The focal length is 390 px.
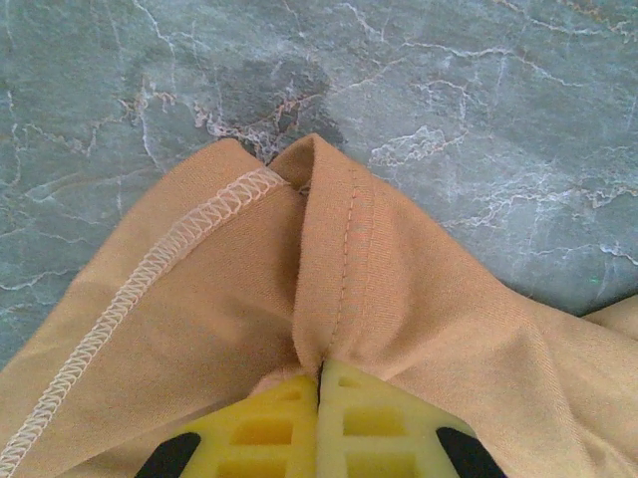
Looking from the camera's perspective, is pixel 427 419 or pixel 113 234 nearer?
pixel 427 419

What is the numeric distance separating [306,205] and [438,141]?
0.135 ft

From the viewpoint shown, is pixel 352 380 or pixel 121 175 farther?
pixel 121 175

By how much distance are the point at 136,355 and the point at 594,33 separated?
0.151m

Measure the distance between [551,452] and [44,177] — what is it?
0.171m

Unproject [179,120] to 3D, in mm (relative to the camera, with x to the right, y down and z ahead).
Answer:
(-34, -30, 98)

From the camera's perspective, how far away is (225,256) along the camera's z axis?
10.2cm

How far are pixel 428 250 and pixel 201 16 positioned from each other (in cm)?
8.4

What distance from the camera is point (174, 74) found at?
0.094 meters

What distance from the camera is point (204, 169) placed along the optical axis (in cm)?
9.8

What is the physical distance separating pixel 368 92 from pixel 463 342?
0.248 feet

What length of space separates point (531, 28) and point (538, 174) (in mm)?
39

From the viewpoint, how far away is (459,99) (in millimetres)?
104

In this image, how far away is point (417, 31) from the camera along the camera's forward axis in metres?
0.098

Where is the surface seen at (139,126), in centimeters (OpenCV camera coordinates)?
(-4.4, -2.8, 9.7)

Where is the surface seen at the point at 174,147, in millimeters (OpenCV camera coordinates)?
(-35, -23, 100)

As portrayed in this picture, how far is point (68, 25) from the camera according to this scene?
0.291 ft

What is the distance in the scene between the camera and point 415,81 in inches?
3.99

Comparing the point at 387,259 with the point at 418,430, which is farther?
the point at 387,259

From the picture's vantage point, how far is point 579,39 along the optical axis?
0.103 metres

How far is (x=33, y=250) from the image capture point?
0.103 m
